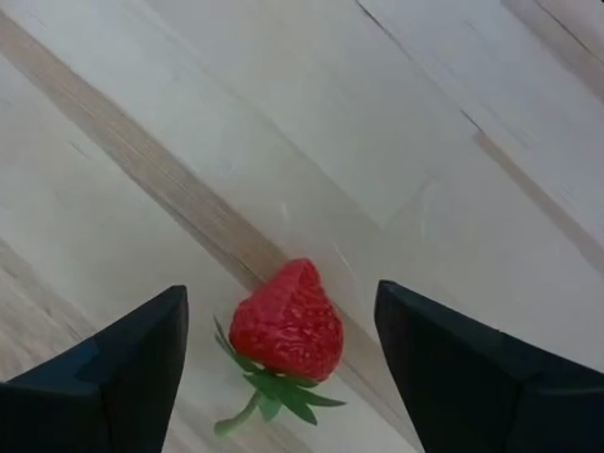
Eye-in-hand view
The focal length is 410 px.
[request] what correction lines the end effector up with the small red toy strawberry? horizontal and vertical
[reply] Needs 0.1 cm to the right and 0.8 cm down to point at the small red toy strawberry.
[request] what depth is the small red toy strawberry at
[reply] Roughly 10.5 cm.
